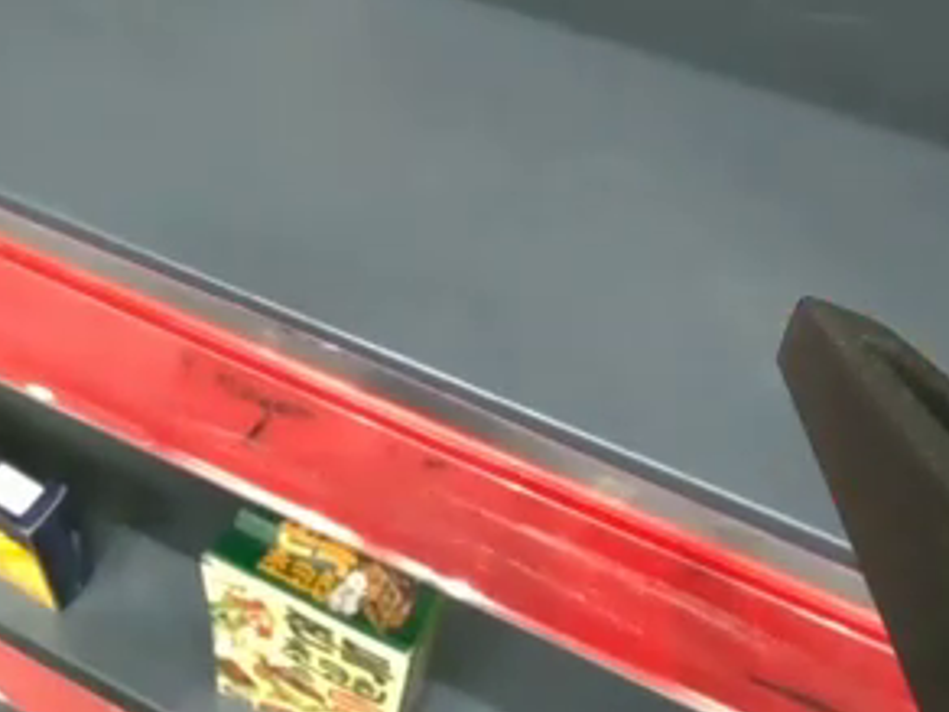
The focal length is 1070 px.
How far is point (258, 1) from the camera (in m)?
0.32
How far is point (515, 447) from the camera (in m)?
0.23
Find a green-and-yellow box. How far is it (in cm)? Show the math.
Position in the image: (323, 619)
Edge pixels: (202, 576), (418, 689)
Span in the image = √((418 − 202)² + (689 − 576)²) = 244 px
True span ≈ 11.3 cm
Distance = focal length × true span / span in the image = 1070 × 11.3 / 244 = 49.6 cm
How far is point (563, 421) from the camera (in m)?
0.24
